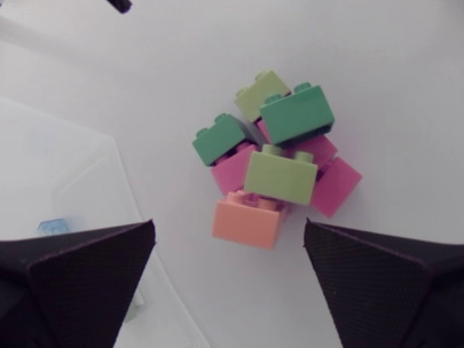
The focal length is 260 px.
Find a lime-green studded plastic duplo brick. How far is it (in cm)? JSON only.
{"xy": [281, 178], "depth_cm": 11.6}
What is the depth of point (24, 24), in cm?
33.7
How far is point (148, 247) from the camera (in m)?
0.10
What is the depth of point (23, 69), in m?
0.31
